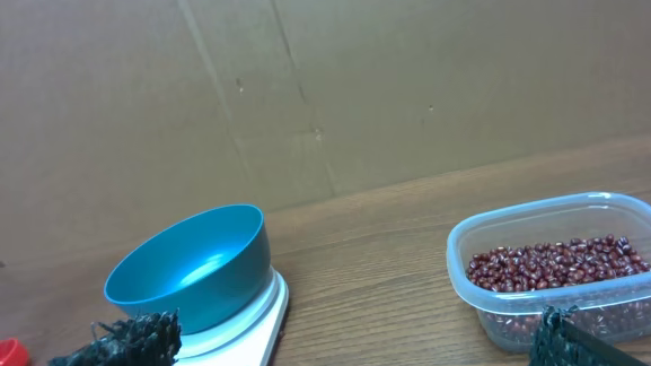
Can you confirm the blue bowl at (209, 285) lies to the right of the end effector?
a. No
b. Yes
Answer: a.
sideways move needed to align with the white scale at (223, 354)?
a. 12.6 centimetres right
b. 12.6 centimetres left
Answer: b.
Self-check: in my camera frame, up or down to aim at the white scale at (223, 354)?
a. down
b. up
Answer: a.
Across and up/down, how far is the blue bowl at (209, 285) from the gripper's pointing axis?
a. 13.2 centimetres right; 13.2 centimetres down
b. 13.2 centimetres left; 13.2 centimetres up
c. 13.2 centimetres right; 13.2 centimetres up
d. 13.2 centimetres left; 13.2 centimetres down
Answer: d.
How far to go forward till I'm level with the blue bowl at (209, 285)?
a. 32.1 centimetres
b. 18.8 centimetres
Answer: b.
